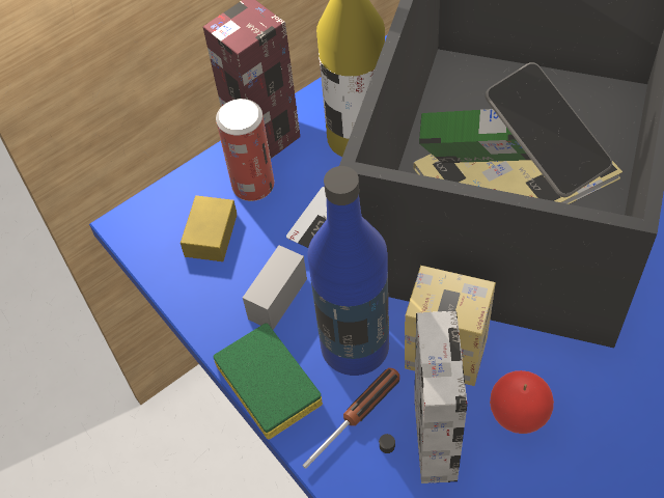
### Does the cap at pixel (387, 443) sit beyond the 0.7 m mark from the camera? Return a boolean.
true

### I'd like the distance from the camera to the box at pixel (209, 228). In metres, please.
1.174 m

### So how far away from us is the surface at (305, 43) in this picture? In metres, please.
1.657 m

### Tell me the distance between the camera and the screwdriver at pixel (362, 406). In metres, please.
1.053 m

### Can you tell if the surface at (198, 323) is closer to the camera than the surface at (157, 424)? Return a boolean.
true

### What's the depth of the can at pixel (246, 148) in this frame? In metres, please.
1.143 m

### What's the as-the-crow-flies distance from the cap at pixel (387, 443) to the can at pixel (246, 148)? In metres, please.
0.366 m

